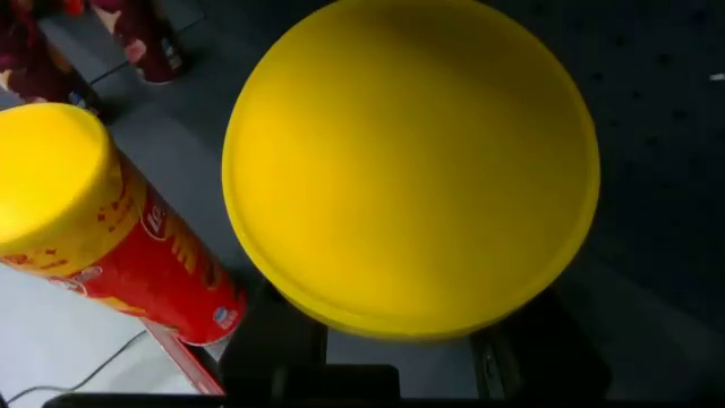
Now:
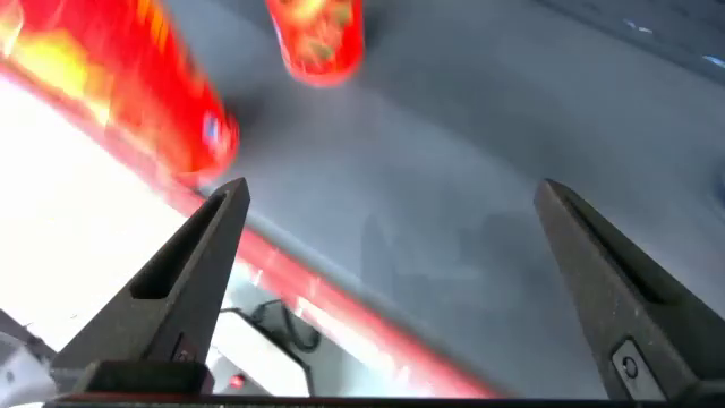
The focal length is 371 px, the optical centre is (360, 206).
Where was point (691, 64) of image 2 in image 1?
[674, 295]
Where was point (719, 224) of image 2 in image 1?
out of view
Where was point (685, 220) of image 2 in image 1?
out of view
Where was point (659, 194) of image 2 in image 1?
out of view
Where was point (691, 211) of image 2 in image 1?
out of view
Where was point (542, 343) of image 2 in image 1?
out of view
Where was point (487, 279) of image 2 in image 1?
out of view
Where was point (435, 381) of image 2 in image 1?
out of view
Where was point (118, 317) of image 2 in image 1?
on the gripper
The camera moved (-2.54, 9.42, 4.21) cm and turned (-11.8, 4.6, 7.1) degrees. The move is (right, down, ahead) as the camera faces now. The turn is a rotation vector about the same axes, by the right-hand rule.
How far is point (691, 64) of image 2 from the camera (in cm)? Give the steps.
Match in image 1: (674, 295)
Lens distortion: small
Without the rotation = (674, 295) rotated by (11.8, -4.6, -7.1) degrees = (625, 180)
Disparity in y = 180 − 64 = 116 px
Pixels from centre = 180 − 206 = -26 px
Depth = (focal length × move down − pixels from centre × move ahead) ÷ disparity = (371 × 9.42 − (-26) × 4.21) ÷ 116 = (3494.82 − (-109.46)) ÷ 116 = 3604.28 ÷ 116 = 31.1 cm
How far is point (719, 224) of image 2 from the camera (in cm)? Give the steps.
Match in image 1: out of view, so can't triangulate
Estimated depth ≈ 26.4 cm
